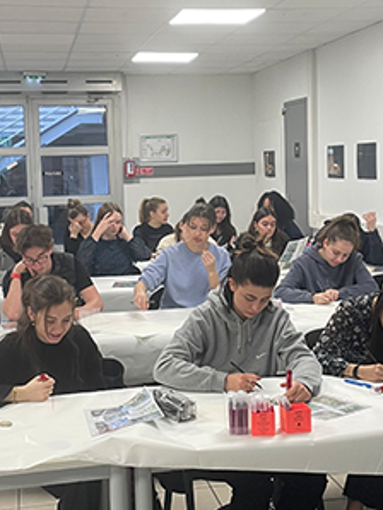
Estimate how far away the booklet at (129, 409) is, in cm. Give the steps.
Endpoints: (88, 427), (156, 402)
Real size ≈ 24.3 cm
Size in the image = √((156 - 88)² + (427 - 402)²) = 72 px
Focal length ≈ 840 px
Distance from the camera = focal length · real size / size in the image = 840 · 24.3 / 72 = 283.5 cm
